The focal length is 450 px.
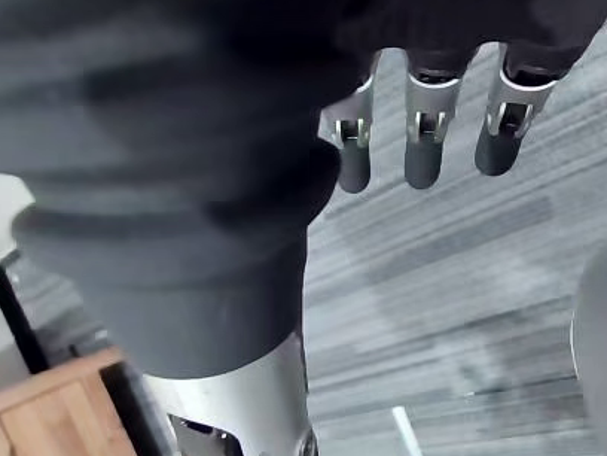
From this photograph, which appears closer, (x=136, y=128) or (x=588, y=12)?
(x=136, y=128)

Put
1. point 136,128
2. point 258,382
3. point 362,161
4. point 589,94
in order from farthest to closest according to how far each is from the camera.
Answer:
point 589,94 → point 362,161 → point 258,382 → point 136,128

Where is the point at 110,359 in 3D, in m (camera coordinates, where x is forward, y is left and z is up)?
(1.033, 0.431, -0.299)

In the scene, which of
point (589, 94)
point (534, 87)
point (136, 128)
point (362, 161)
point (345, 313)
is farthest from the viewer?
point (345, 313)

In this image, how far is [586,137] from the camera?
510 millimetres

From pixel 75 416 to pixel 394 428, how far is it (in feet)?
2.329

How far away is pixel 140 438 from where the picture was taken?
1038 millimetres

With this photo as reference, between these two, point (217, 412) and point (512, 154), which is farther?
point (512, 154)

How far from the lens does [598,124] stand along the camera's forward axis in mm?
503

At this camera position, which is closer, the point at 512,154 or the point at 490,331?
the point at 512,154

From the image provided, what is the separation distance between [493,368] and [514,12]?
1.997ft

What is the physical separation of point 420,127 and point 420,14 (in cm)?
11.1

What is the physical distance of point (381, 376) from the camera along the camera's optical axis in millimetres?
688

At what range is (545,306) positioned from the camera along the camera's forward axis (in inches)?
21.45

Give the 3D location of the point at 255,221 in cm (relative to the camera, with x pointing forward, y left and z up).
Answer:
(6.3, 0.6, 0.1)

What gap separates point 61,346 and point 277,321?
1.232 metres

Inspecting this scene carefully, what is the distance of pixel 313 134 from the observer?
66mm

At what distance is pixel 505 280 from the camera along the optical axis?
22.34 inches

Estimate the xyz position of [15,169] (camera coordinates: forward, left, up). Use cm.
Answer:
(5.9, 3.4, 0.7)

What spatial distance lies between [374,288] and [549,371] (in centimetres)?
27.5

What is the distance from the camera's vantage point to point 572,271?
52.0 centimetres

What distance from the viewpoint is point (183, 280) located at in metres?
0.065

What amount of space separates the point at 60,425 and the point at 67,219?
1091mm
